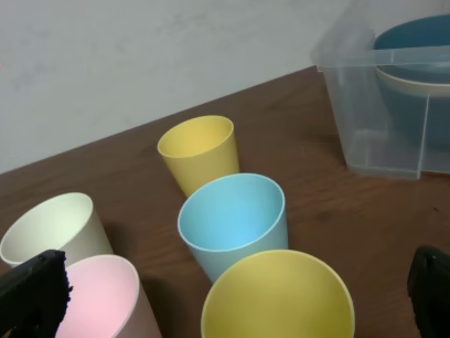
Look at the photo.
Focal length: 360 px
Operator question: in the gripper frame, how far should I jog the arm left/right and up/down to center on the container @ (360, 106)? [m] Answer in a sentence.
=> In the gripper frame, pointing the fingers straight at the container @ (360, 106) calls for a shift of 0.122 m to the right and 0.048 m down.
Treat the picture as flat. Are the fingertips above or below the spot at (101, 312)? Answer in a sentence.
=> In the picture, the fingertips are above the spot at (101, 312).
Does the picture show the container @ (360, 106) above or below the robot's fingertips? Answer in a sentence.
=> In the picture, the container @ (360, 106) is above the robot's fingertips.
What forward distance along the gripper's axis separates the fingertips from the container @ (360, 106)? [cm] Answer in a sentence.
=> The forward offset of the container @ (360, 106) from the gripper's fingertips along the approach axis is 24.7 cm.
